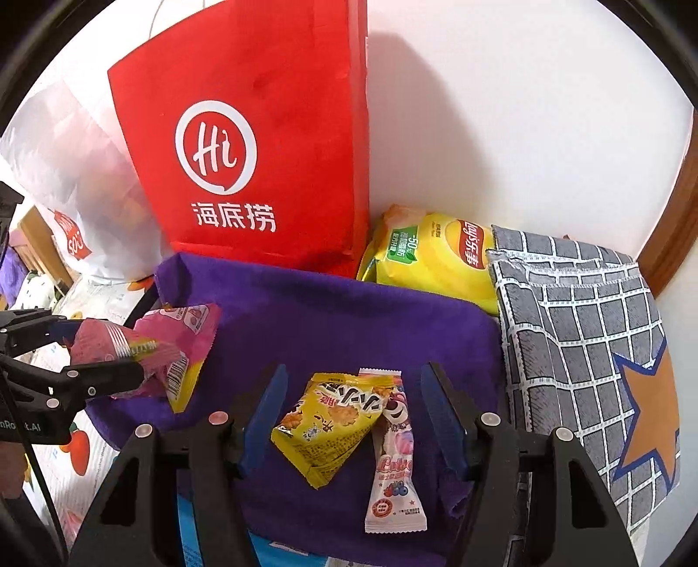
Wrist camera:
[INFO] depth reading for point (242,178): 18 cm
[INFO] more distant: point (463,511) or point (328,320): point (328,320)
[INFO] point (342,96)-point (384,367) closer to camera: point (342,96)
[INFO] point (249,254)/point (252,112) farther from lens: point (249,254)
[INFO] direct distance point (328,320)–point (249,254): 10 cm
